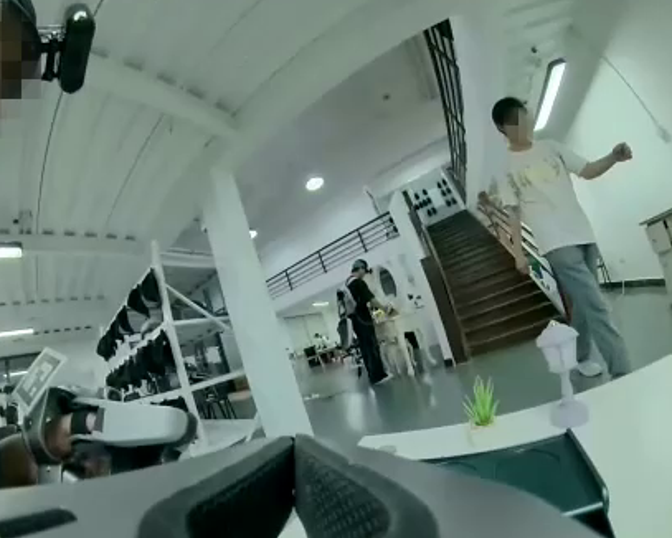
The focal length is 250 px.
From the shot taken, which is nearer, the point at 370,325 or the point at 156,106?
the point at 156,106

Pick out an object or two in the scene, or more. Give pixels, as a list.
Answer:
- box (519, 469)

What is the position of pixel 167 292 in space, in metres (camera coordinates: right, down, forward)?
(-1.050, 0.119, 1.342)

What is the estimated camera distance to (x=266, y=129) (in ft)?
5.68

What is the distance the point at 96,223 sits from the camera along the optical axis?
1883mm

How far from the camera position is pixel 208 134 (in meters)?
1.81

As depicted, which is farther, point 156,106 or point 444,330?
point 444,330

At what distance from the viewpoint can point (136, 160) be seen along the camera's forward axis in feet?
5.37

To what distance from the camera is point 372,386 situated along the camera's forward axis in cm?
288.1

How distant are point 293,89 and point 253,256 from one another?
1.21 meters

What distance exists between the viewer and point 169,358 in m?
1.21

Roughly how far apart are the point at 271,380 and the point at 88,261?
2.95 metres

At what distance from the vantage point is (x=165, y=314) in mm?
1226

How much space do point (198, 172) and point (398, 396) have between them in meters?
2.80

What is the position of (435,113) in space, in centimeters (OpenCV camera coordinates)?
(269.5, -419.3, 626.5)

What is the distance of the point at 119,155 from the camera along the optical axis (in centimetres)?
150.1

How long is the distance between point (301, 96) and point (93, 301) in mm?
4367

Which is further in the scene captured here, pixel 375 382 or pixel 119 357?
pixel 375 382
